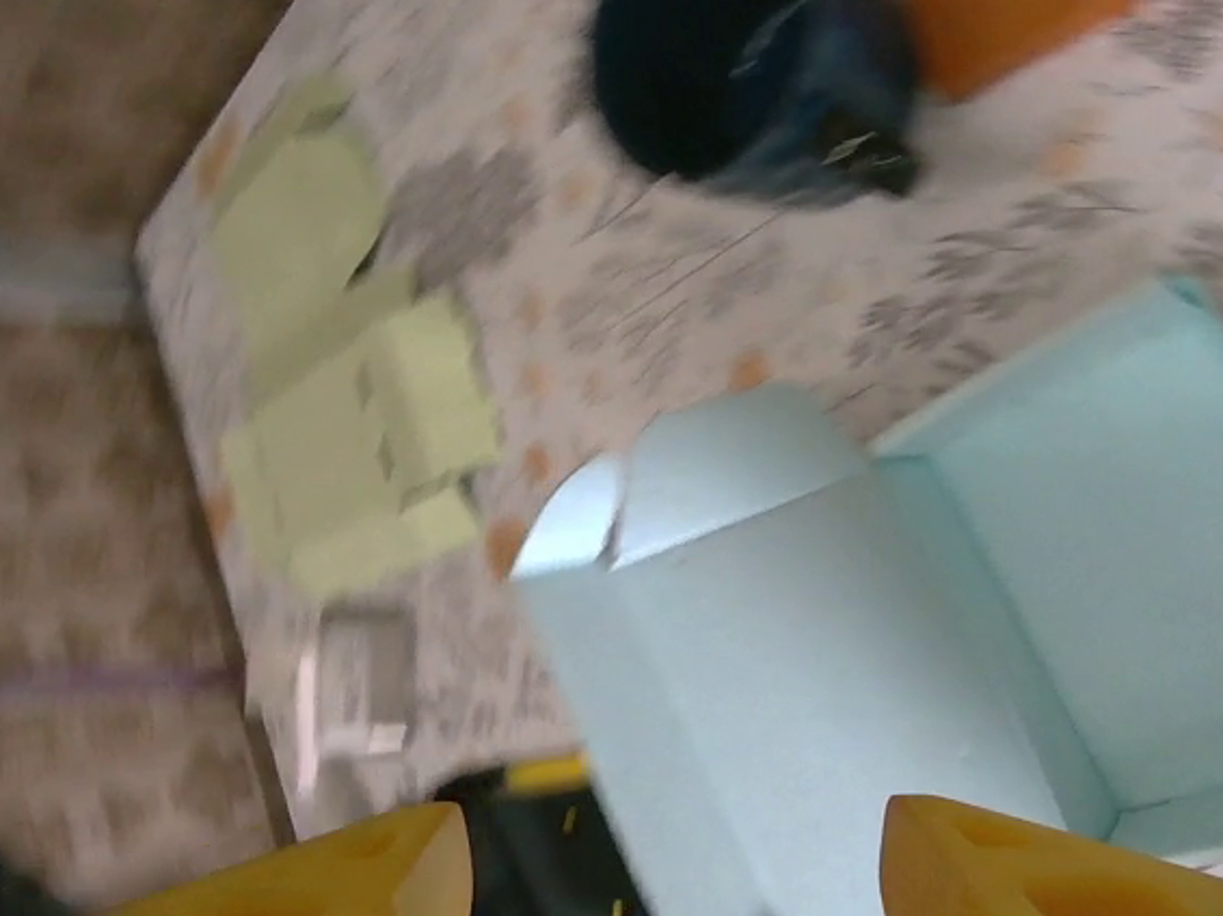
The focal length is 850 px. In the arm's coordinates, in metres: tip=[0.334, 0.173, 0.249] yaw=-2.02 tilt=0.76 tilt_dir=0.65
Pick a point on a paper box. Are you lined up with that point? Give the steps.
Paper box: pixel (1059, 610)
Going straight down, the gripper lands at: (1137, 549)
Error right in the picture ≈ -0.023 m
Error up in the picture ≈ -0.023 m
Picture right, in the arm's axes = (cos(yaw), sin(yaw)) = (cos(-2.02), sin(-2.02)) = (-0.434, -0.901)
Picture up, in the arm's axes = (-sin(yaw), cos(yaw)) = (0.901, -0.434)
Move = error right × picture right + error up × picture up = -0.023 × (-0.434, -0.901) + (-0.023) × (0.901, -0.434) = (-0.011, 0.031) m
New position = tip + move = (0.334, 0.173) + (-0.011, 0.031) = (0.323, 0.204) m
Length of the move = √((-0.011)² + 0.031²) = 0.033 m
Lined up (within 0.02 m)? 0.033 ≥ 0.02, so no
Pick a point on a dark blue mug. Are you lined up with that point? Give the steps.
Dark blue mug: pixel (748, 98)
Going straight down, the gripper lands at: (1137, 549)
Error right in the picture ≈ -0.138 m
Error up in the picture ≈ 0.168 m
Picture right, in the arm's axes = (cos(yaw), sin(yaw)) = (cos(-2.02), sin(-2.02)) = (-0.434, -0.901)
Picture up, in the arm's axes = (-sin(yaw), cos(yaw)) = (0.901, -0.434)
Move = error right × picture right + error up × picture up = -0.138 × (-0.434, -0.901) + 0.168 × (0.901, -0.434) = (0.211, 0.051) m
New position = tip + move = (0.334, 0.173) + (0.211, 0.051) = (0.545, 0.224) m
Length of the move = √(0.211² + 0.051²) = 0.217 m
Lined up (within 0.02 m)? 0.217 ≥ 0.02, so no
